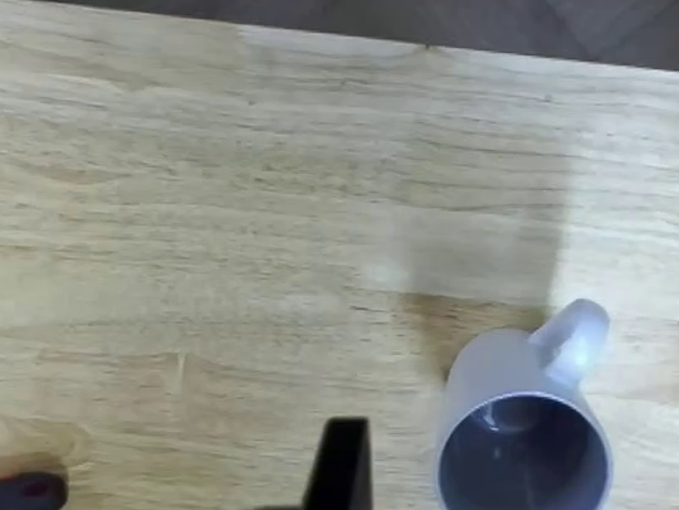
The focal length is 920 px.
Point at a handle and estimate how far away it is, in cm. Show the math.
Location: (571, 340)
Endpoints: (544, 369), (604, 309)
Size in the image = √((604 - 544)² + (369 - 309)²) = 85 px
Real size ≈ 4.2 cm
Distance from the camera = focal length · real size / size in the image = 920 · 4.2 / 85 = 45.5 cm
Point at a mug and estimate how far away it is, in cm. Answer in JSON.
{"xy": [521, 450], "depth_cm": 53.9}
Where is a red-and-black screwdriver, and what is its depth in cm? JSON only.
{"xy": [18, 500], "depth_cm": 54.5}
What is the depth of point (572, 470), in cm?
48.3
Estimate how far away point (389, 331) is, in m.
0.545
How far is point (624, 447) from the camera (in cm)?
56.8
